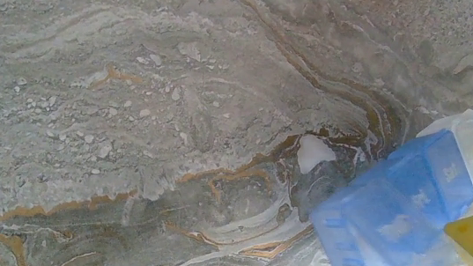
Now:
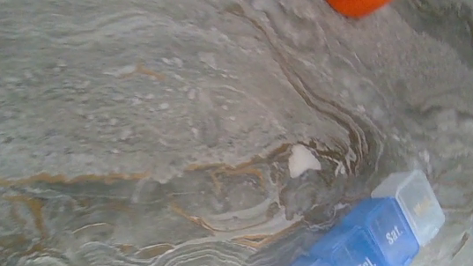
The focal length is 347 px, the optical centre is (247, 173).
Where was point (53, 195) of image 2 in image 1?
[32, 229]
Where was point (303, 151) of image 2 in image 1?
[313, 141]
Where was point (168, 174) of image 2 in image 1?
[159, 189]
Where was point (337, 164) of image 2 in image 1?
[356, 151]
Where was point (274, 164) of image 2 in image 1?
[280, 161]
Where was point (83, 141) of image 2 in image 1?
[58, 165]
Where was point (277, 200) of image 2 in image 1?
[287, 201]
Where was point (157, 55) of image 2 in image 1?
[130, 55]
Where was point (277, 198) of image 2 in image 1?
[288, 199]
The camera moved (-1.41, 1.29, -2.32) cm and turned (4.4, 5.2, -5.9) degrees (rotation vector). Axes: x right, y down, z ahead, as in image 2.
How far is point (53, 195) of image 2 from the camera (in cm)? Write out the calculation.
In image 1: (32, 229)
Lens distortion: small
Corrected for the turn = (32, 229) rotated by (-4.4, -5.2, 5.9) degrees = (-24, 235)
Parallax in x = -24 - 53 = -77 px
Pixels from centre = -24 - 247 = -271 px
Depth = (focal length * move right - pixels from centre * move ahead) / parallax = (347 * (-1.41) - (-271) * (-2.32)) / (-77) = (-489.27 - 628.72) / (-77) = -1117.99 / (-77) = 14.5 cm
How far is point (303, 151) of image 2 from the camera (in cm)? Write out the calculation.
In image 1: (313, 141)
Lens distortion: small
Corrected for the turn = (313, 141) rotated by (-4.4, -5.2, 5.9) degrees = (282, 173)
Parallax in y = 173 - 151 = 22 px
Pixels from centre = 173 - 173 = 0 px
Depth = (focal length * move down - pixels from centre * move ahead) / parallax = (347 * 1.29 - 0 * (-2.32)) / 22 = (447.63 - 0) / 22 = 447.63 / 22 = 20.3 cm
